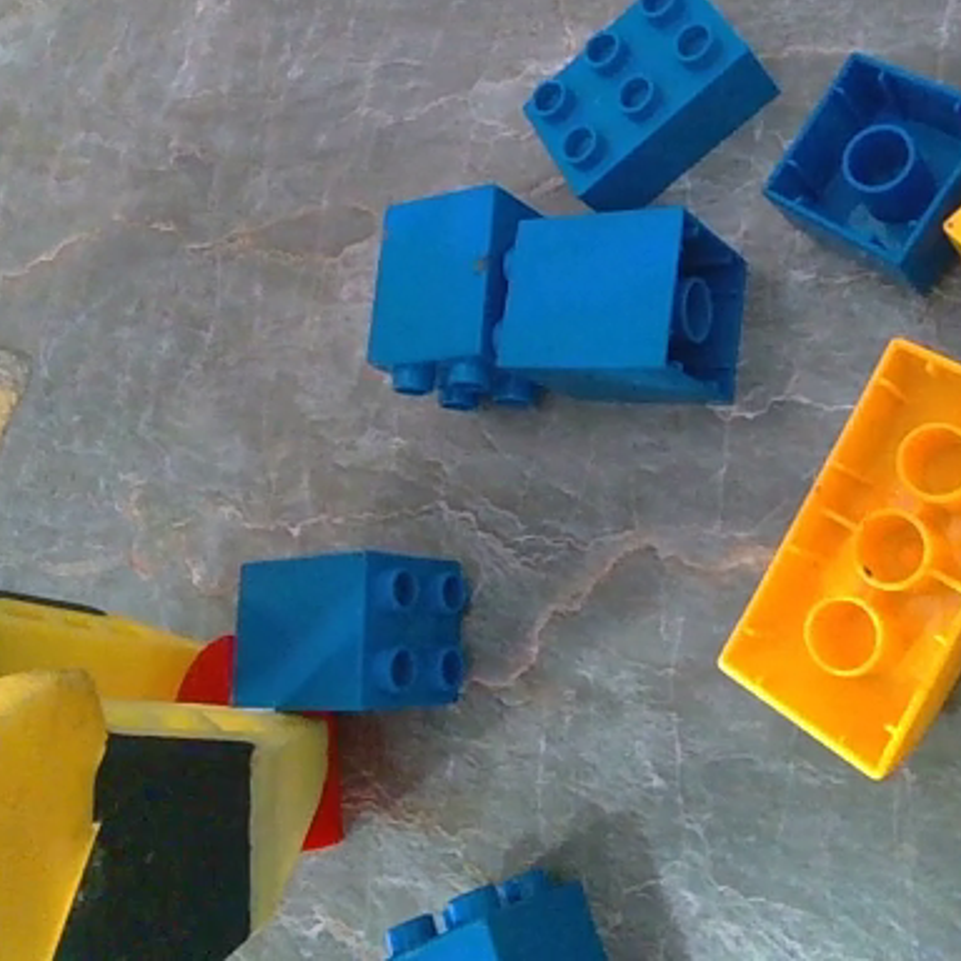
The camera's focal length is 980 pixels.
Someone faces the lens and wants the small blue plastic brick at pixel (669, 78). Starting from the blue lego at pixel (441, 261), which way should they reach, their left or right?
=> left
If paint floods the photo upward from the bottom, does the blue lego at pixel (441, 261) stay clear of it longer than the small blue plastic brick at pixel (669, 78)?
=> no
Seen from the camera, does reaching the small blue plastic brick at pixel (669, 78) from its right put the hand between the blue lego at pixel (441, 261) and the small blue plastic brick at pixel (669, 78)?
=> no
